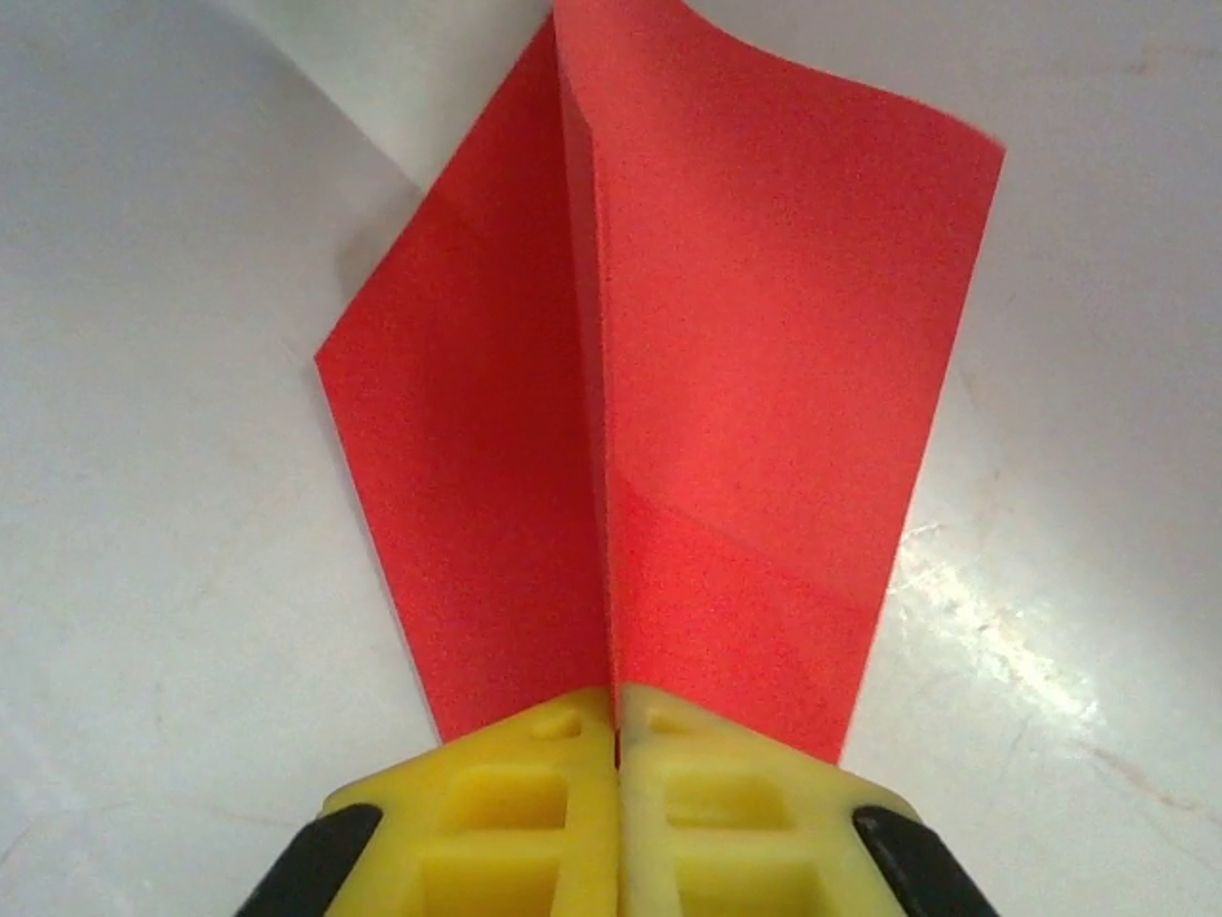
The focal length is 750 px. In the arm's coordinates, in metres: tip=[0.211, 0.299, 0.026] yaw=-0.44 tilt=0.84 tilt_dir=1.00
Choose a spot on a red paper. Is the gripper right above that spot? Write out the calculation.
Red paper: pixel (745, 344)
Where the gripper would land: (603, 728)
Offset right in the image ≈ 0.024 m
Offset up in the image ≈ 0.062 m
Image right, in the arm's axes = (cos(yaw), sin(yaw)) = (cos(-0.44), sin(-0.44)) = (0.905, -0.426)
Image up, in the arm's axes = (-sin(yaw), cos(yaw)) = (0.426, 0.905)
Move = offset right × image right + offset up × image up = 0.024 × (0.905, -0.426) + 0.062 × (0.426, 0.905) = (0.048, 0.046) m
Target = tip + move = (0.211, 0.299) + (0.048, 0.046) = (0.259, 0.345) m
Length of the move = √(0.048² + 0.046²) = 0.066 m
Lined up (within 0.02 m)? 0.066 ≥ 0.02, so no
